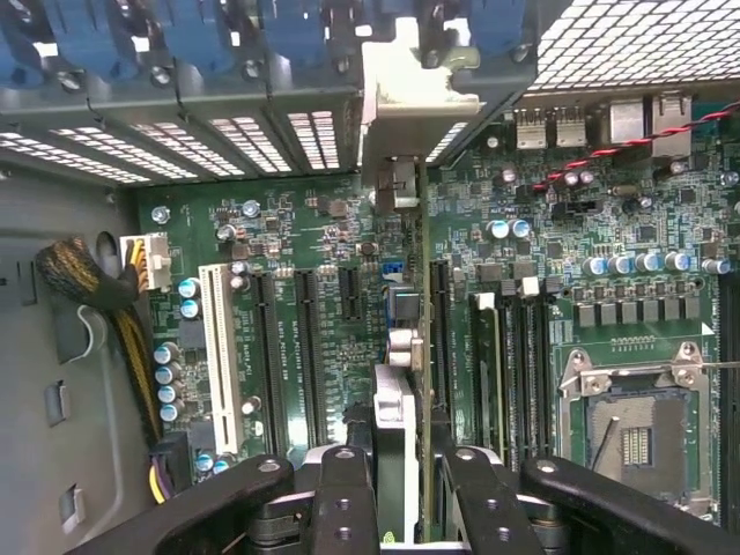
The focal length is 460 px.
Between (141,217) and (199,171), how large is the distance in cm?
4.7

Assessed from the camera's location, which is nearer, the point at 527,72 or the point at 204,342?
the point at 527,72

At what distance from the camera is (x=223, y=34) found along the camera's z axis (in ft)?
0.31

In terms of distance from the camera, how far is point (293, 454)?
8.58 inches

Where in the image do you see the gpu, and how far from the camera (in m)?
(393, 417), 0.133 m

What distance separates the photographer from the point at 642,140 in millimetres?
166

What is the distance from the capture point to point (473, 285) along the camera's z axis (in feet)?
0.71

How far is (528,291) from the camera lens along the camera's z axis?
199 millimetres

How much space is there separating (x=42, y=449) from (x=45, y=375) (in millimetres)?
24

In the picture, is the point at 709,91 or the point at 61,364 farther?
the point at 709,91

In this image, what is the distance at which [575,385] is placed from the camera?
220mm

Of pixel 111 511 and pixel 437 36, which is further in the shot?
pixel 111 511

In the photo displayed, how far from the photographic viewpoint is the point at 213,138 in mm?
134

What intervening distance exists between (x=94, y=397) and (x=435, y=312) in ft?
0.48

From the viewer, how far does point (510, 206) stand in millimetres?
215

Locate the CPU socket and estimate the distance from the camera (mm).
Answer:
(629, 428), 222 mm

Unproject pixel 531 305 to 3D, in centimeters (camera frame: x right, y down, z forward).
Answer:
(7.4, 1.0, 20.8)

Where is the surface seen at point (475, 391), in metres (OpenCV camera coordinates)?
(0.051, 0.052, 0.219)

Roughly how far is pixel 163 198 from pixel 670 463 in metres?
0.28
